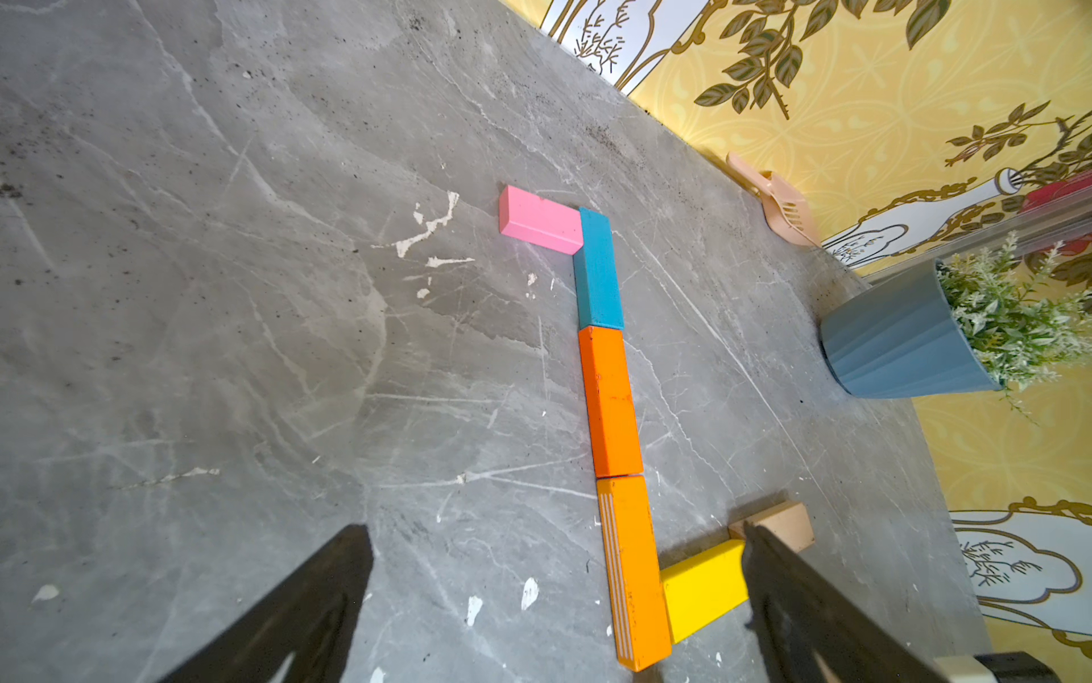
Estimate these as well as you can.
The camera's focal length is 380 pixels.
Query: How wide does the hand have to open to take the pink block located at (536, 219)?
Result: My estimate is 31mm.
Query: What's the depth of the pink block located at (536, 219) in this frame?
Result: I'd estimate 258mm.
